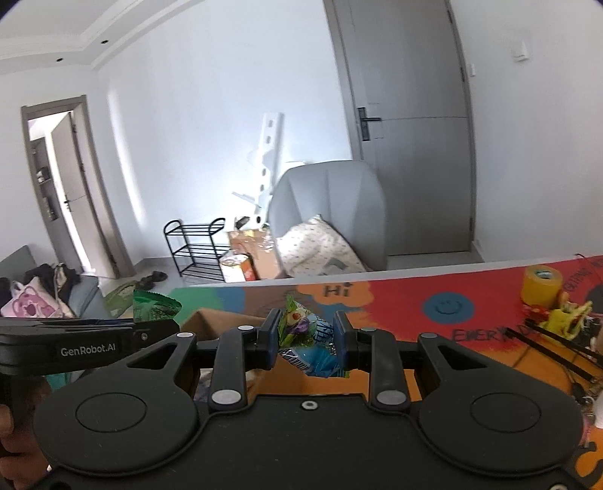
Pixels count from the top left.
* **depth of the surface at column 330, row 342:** 124 mm
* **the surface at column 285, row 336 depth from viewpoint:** 123 mm
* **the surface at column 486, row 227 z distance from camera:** 1580 mm
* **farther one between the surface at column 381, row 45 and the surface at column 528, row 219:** the surface at column 381, row 45
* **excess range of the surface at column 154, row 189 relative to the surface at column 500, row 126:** 1196 mm
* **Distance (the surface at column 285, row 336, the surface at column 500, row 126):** 1593 mm
